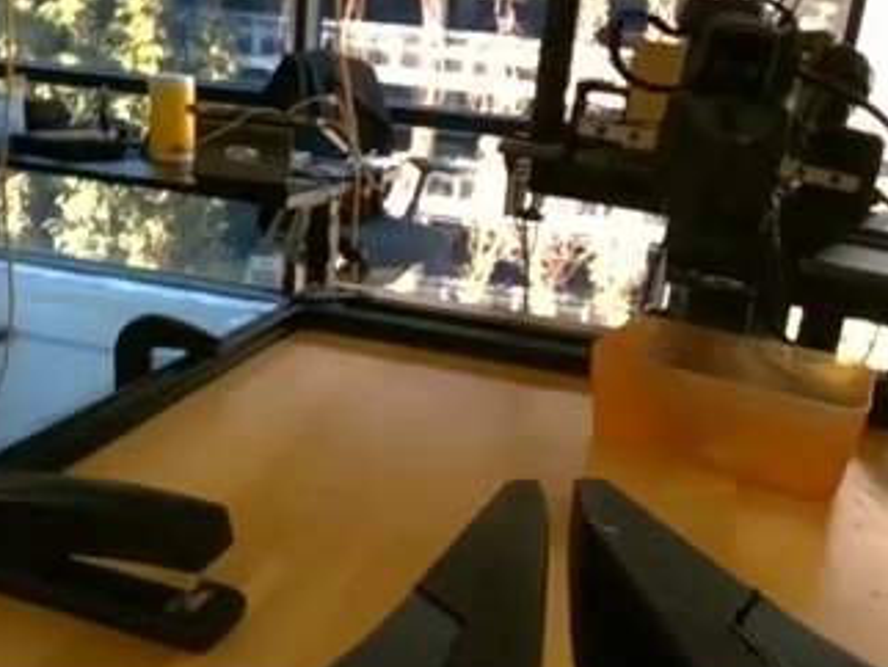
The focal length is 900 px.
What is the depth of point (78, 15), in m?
3.255
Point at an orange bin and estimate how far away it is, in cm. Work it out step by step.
Position in the image: (737, 403)
Edge pixels: (594, 372), (859, 435)
Size in the image = √((859 − 594)² + (435 − 372)²) = 272 px
Actual size ≈ 17.7 cm
Depth = focal length × actual size / size in the image = 900 × 17.7 / 272 = 58.6 cm
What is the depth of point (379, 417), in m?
0.638
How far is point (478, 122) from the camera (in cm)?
301.9
